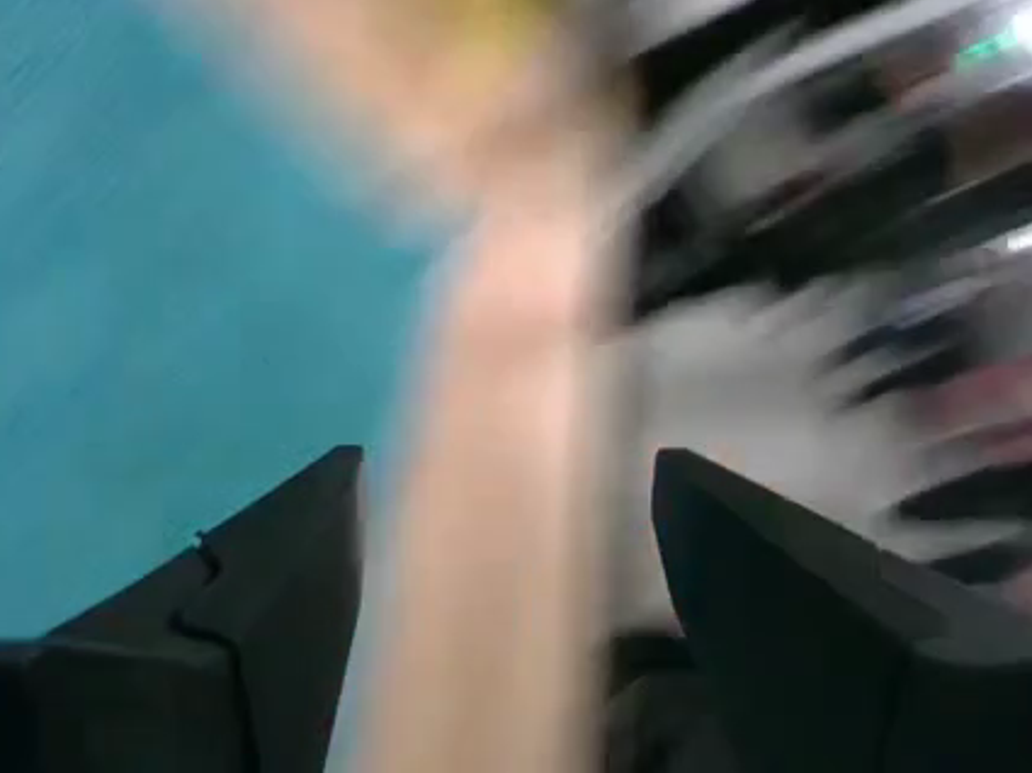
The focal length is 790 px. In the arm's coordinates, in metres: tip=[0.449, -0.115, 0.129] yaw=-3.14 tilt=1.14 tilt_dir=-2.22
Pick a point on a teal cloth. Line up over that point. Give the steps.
Teal cloth: pixel (37, 297)
Going straight down, the gripper lands at: (77, 568)
Offset right in the picture ≈ -0.024 m
Offset up in the picture ≈ 0.056 m
Picture right, in the arm's axes = (cos(yaw), sin(yaw)) = (cos(-3.14), sin(-3.14)) = (-1.000, -0.002)
Picture up, in the arm's axes = (-sin(yaw), cos(yaw)) = (0.002, -1.000)
Move = offset right × picture right + offset up × picture up = -0.024 × (-1.000, -0.002) + 0.056 × (0.002, -1.000) = (0.024, -0.056) m
Target = tip + move = (0.449, -0.115) + (0.024, -0.056) = (0.473, -0.171) m
Length of the move = √(0.024² + (-0.056)²) = 0.061 m
Lined up before the move (within 0.02 m)? 0.061 ≥ 0.02, so no
